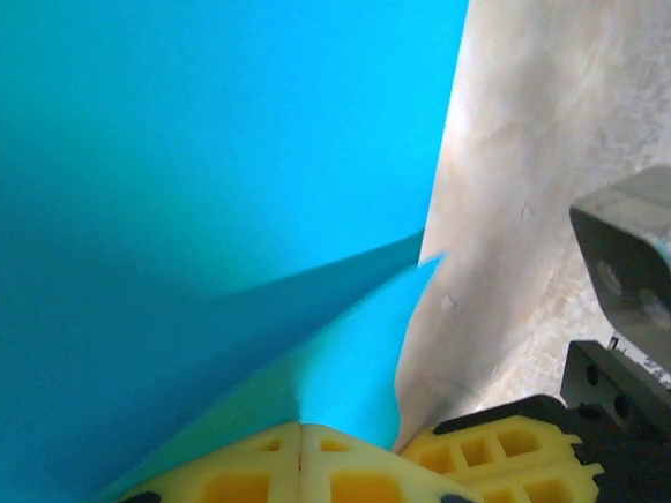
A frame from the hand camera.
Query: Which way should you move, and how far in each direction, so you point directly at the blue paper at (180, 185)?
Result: left 2 cm / up 6 cm
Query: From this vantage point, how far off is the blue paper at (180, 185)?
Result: 6 cm
